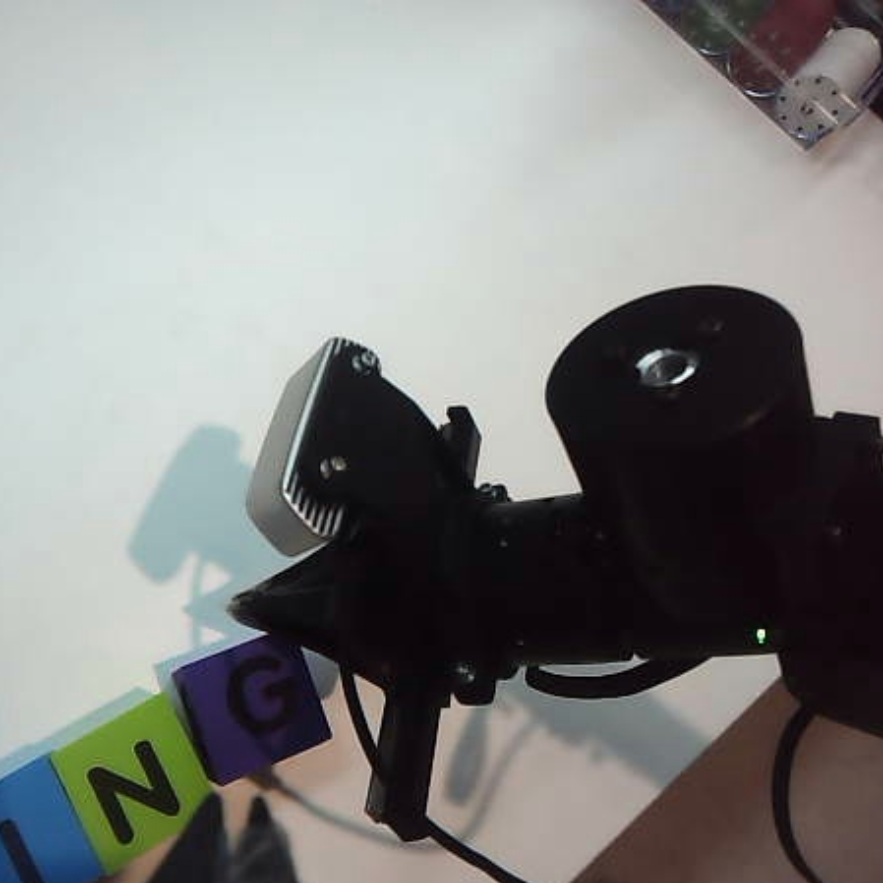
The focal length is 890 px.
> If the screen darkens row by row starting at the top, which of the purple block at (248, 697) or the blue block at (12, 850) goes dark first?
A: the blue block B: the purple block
B
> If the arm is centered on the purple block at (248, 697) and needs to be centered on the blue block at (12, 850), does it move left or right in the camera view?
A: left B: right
A
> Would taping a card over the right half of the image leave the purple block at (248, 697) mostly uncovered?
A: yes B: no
A
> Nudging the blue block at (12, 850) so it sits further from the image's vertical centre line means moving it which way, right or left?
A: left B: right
A
